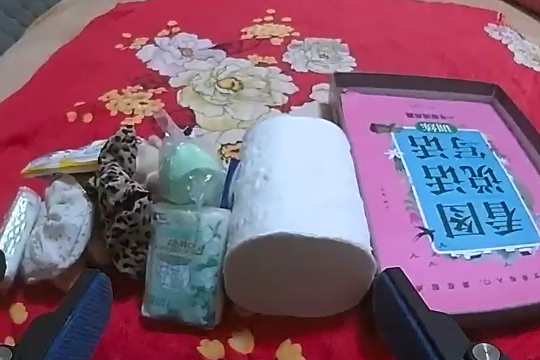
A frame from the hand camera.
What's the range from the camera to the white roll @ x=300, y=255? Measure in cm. 21.4 cm
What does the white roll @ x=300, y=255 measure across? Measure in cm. 8.2 cm
